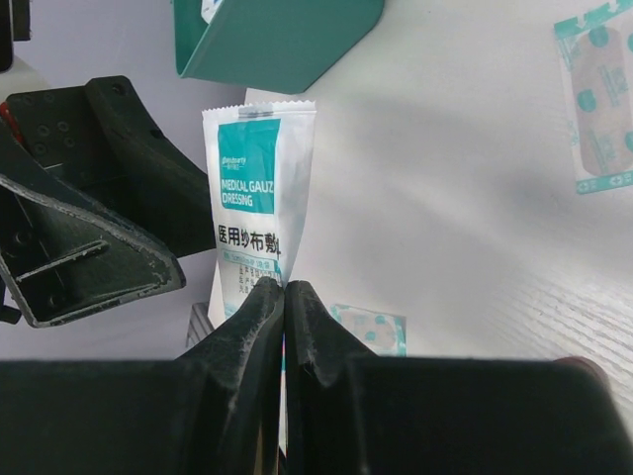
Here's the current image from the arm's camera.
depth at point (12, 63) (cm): 20
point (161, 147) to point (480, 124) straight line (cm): 19
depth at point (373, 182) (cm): 35
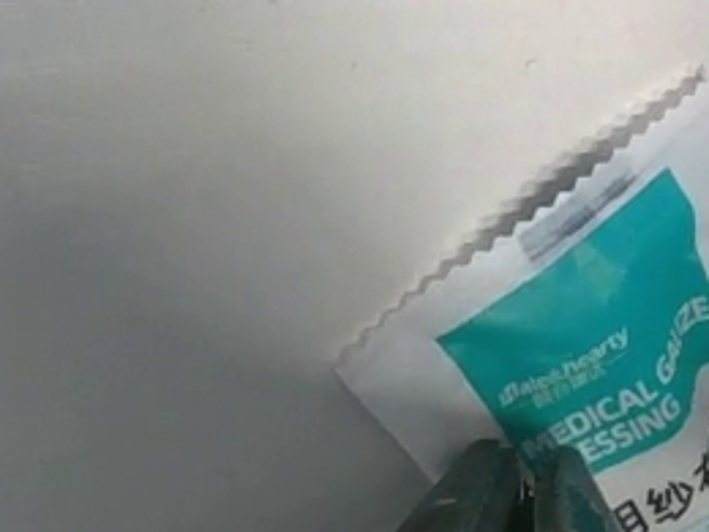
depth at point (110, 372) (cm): 12
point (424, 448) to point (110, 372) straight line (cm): 4
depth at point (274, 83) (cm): 12
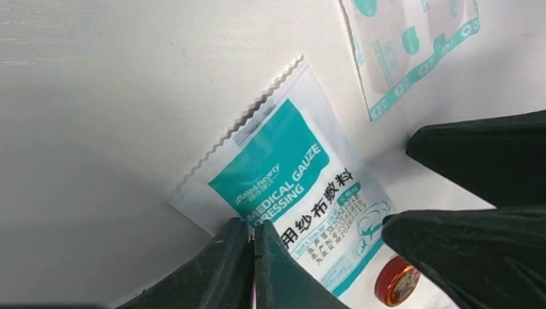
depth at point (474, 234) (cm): 13
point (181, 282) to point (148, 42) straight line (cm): 6
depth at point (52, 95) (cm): 10
